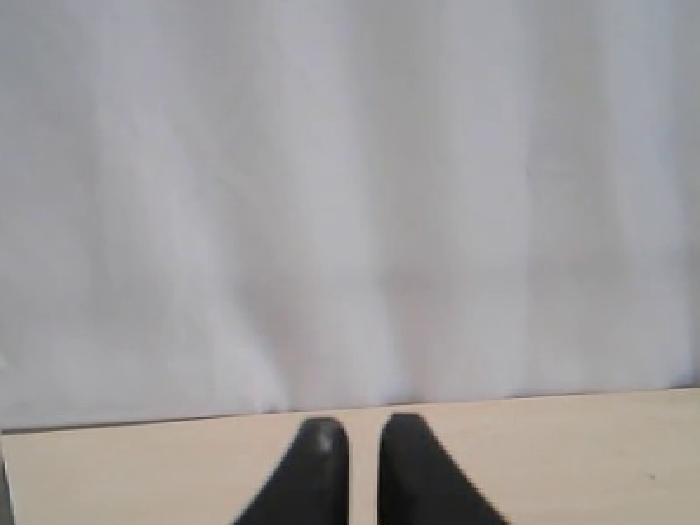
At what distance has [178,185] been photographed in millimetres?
663

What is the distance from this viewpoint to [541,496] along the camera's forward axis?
0.573 metres

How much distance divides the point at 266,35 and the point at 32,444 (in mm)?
381

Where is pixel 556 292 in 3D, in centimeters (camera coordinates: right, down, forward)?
(16.9, 2.5, 70.4)

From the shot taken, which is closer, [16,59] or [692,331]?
[16,59]

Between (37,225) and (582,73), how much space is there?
0.434 m

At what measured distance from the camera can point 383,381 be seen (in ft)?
2.371

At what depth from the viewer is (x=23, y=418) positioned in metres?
0.719

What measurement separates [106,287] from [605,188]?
404 millimetres

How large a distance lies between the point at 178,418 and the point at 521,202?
338mm

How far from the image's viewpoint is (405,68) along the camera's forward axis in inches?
25.37

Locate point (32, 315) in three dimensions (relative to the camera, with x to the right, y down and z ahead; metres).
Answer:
(-0.258, 0.043, 0.691)

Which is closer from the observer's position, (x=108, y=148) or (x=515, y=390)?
(x=108, y=148)

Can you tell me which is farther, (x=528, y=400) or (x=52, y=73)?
(x=528, y=400)

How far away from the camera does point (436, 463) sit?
0.100 meters

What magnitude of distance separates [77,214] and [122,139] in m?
0.070

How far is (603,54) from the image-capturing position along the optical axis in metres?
0.648

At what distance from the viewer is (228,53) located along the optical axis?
63.5cm

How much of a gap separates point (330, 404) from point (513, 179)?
9.48 inches

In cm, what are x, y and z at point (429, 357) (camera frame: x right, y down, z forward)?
(6.7, 8.0, 71.7)

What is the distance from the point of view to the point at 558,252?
69.4cm
